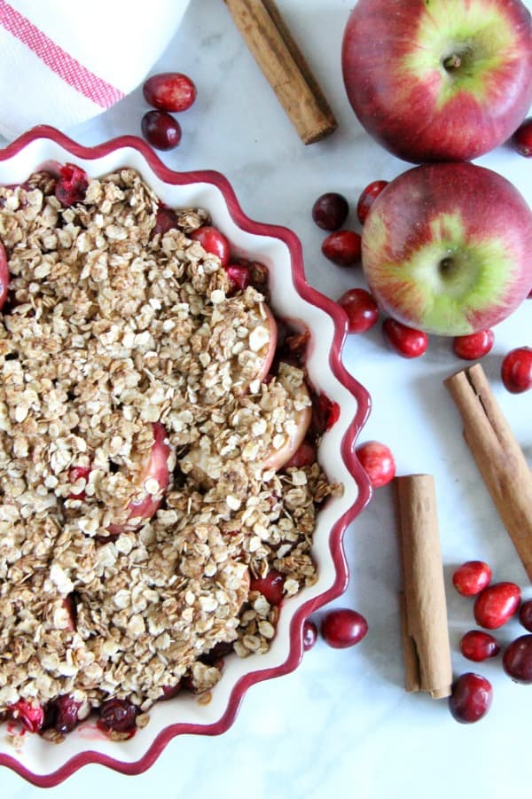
Please, the length of the cinnamon stick @ (423, 588)? Tell me briefly.

Taking its longest dimension, the cinnamon stick @ (423, 588) measures about 8.3 centimetres.

Would the cinnamon stick @ (423, 588) go between two walls 3 centimetres apart?

Yes.

What does the cranberry @ (169, 91) measure across? Tell me briefly.

Side to side, the width of the cranberry @ (169, 91) is about 1.4 centimetres.

